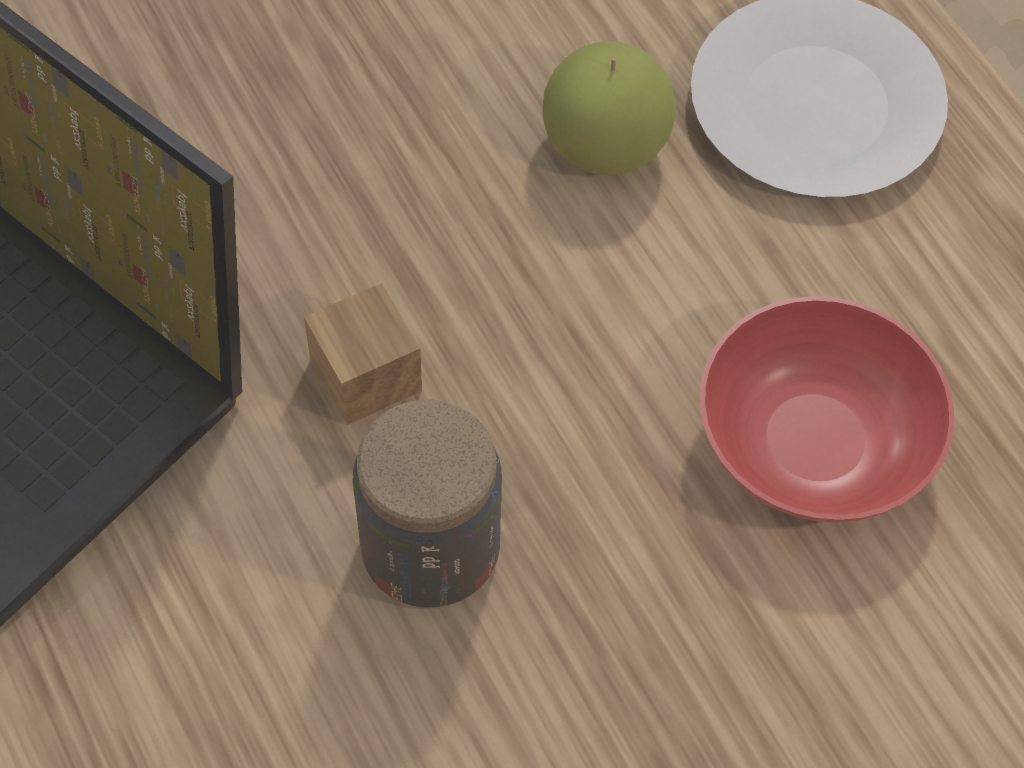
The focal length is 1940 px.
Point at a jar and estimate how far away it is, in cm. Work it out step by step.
Location: (428, 503)
Endpoints: (355, 503), (500, 503)
Apparent size = 500 - 355 = 145 px
Actual size ≈ 7.6 cm
Distance = focal length * actual size / apparent size = 1940 * 7.6 / 145 = 101.7 cm
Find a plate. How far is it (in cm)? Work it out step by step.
Location: (819, 95)
Endpoints: (692, 98), (947, 98)
Apparent size = 947 - 692 = 255 px
Actual size ≈ 16.5 cm
Distance = focal length * actual size / apparent size = 1940 * 16.5 / 255 = 125.5 cm
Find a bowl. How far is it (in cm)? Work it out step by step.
Location: (826, 409)
Endpoints: (738, 321), (912, 495)
Apparent size = sqrt((912 - 738)^2 + (495 - 321)^2) = 246 px
Actual size ≈ 14.2 cm
Distance = focal length * actual size / apparent size = 1940 * 14.2 / 246 = 112.0 cm
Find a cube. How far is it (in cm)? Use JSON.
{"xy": [364, 353], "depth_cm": 111.2}
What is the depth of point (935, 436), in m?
1.113
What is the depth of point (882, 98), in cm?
126.6
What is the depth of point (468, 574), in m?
1.060
